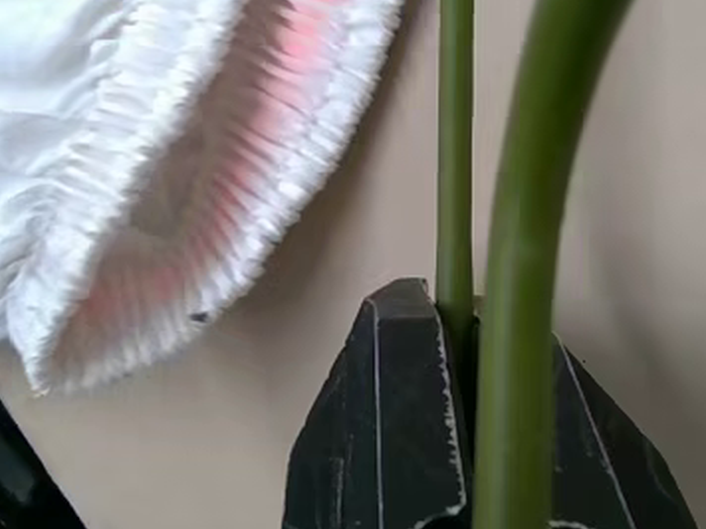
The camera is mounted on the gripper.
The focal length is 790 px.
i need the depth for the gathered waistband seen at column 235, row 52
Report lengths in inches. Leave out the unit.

5.1

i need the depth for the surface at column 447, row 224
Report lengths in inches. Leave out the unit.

3.7

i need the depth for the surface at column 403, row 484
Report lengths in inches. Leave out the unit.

2.4

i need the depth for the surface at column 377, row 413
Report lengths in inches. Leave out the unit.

2.6

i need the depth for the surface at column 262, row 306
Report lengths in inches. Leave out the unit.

5.5

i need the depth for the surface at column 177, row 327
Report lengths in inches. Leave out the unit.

5.3

